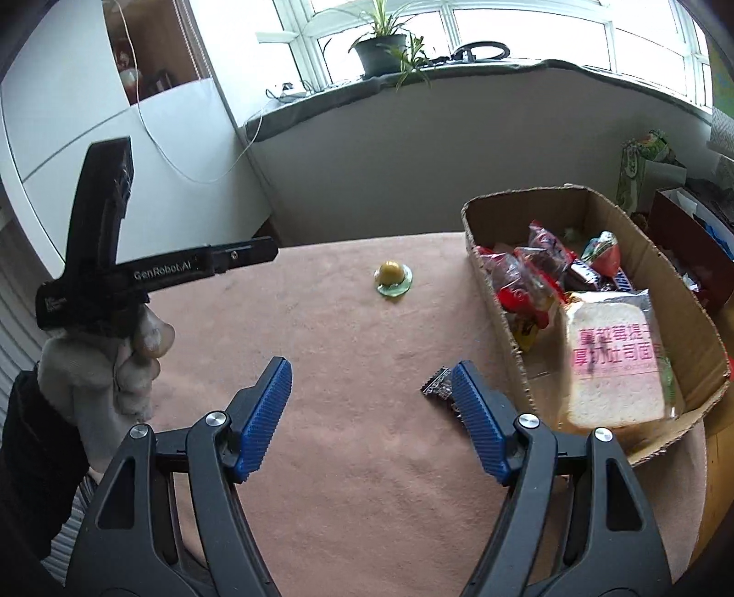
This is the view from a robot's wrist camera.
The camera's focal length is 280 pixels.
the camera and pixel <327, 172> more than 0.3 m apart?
Yes
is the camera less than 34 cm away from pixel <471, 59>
No
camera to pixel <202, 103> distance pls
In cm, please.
56.3 cm
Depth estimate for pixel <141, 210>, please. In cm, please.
45.1 cm
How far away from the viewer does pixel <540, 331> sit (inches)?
7.8 in
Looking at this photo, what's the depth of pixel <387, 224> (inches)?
33.5 in
